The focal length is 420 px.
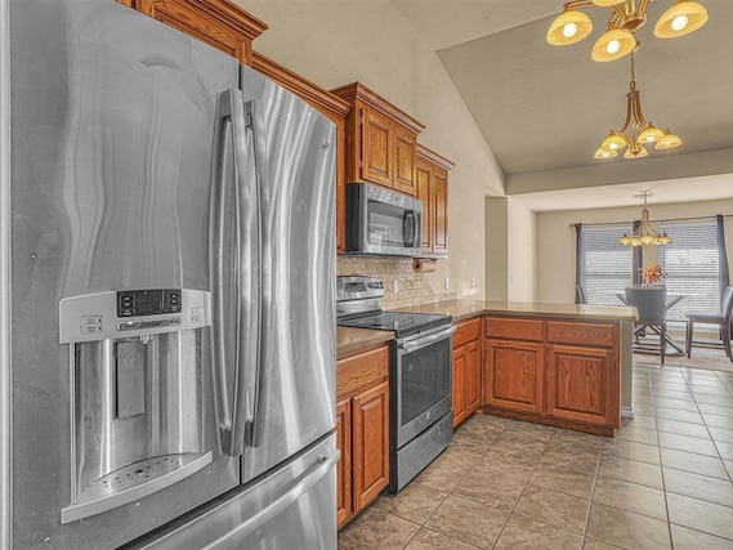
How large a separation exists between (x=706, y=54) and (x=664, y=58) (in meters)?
0.35

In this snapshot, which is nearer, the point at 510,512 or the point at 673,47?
the point at 510,512

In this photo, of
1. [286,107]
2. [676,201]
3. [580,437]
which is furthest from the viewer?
[676,201]

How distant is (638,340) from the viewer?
22.2 feet

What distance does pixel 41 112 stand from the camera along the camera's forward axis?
2.47ft

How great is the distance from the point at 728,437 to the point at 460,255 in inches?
111

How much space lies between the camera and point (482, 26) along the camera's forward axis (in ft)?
13.2

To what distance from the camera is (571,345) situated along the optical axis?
3277 mm

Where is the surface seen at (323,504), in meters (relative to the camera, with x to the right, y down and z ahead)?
(-0.15, 0.79, 1.45)

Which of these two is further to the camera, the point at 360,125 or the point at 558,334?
the point at 558,334

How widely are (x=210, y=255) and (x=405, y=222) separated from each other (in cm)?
217

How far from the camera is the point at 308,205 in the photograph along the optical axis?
1.38 m

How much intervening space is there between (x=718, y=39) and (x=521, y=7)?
193 cm

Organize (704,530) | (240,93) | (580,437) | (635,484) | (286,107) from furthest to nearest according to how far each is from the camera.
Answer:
(580,437) > (635,484) > (704,530) > (286,107) > (240,93)

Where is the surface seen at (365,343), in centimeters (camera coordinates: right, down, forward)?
(-1, 33, 200)

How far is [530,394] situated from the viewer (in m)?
3.45

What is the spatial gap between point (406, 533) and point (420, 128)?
2.67 meters

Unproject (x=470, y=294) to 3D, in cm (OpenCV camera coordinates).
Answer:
(130, 24, 522)

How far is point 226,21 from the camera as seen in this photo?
5.37 feet

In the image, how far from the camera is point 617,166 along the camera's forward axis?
5.86 meters

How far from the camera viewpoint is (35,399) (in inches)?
29.6

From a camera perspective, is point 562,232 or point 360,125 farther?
point 562,232

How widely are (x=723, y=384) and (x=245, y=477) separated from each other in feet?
17.9
